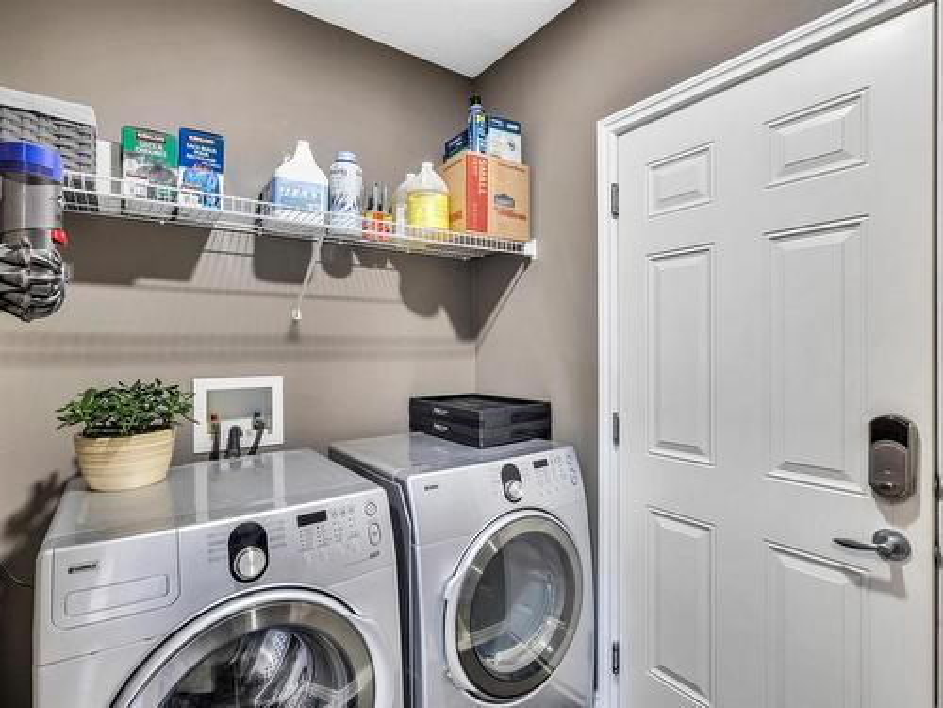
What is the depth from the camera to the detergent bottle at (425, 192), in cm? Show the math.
Opposite edges: (427, 161), (428, 230)
Physical size across the view ≈ 25.6 cm
Apparent size = √((428 − 427)² + (230 − 161)²) = 69 px
Focal length ≈ 510 px
Distance = focal length × physical size / apparent size = 510 × 25.6 / 69 = 189.2 cm
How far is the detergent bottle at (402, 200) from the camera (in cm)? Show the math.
Opposite edges: (407, 172), (398, 236)
Physical size across the view ≈ 24.9 cm
Apparent size = √((407 − 398)² + (236 − 172)²) = 65 px
Distance = focal length × physical size / apparent size = 510 × 24.9 / 65 = 195.4 cm
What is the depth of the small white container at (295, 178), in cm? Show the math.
Opposite edges: (300, 139), (301, 225)
Physical size across the view ≈ 27.4 cm
Apparent size = √((301 − 300)² + (225 − 139)²) = 86 px
Distance = focal length × physical size / apparent size = 510 × 27.4 / 86 = 162.5 cm
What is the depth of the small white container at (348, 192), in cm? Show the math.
Opposite edges: (346, 151), (346, 233)
Physical size across the view ≈ 27.8 cm
Apparent size = 233 − 151 = 82 px
Distance = focal length × physical size / apparent size = 510 × 27.8 / 82 = 172.9 cm
